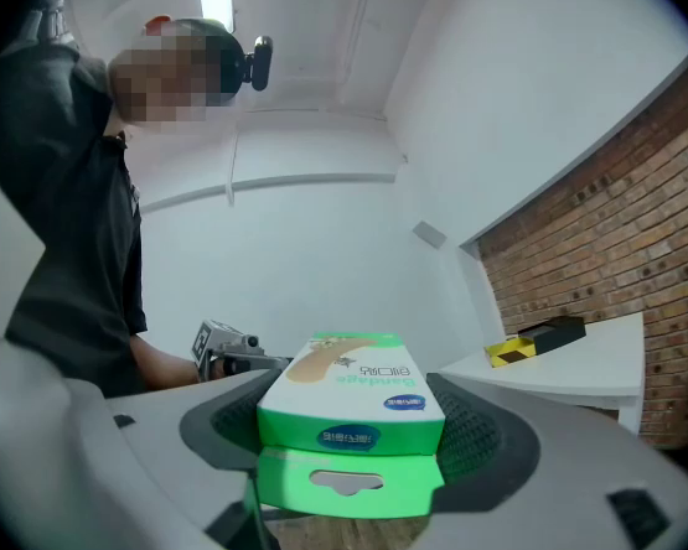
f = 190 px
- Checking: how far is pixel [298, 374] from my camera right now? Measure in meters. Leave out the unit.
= 0.089
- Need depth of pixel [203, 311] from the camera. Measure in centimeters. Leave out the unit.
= 90.3
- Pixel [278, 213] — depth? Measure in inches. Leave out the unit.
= 46.9
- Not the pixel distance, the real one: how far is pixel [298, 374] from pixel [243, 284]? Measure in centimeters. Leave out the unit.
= 105.5
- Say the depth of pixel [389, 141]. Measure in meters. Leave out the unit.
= 1.609
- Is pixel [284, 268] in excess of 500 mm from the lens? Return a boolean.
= true
